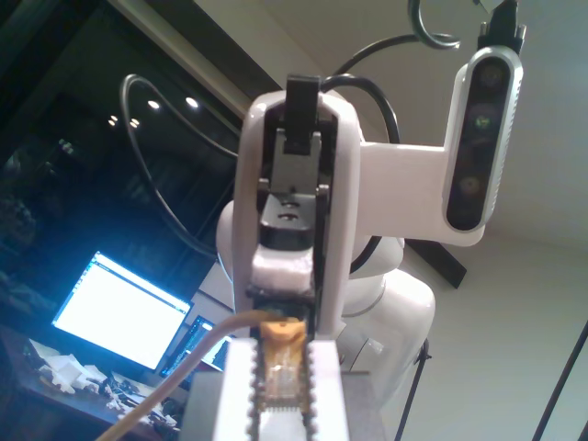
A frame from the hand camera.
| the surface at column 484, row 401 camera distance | 2.75 meters |
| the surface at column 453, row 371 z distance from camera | 2.97 meters |
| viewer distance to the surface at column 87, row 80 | 2.63 meters |
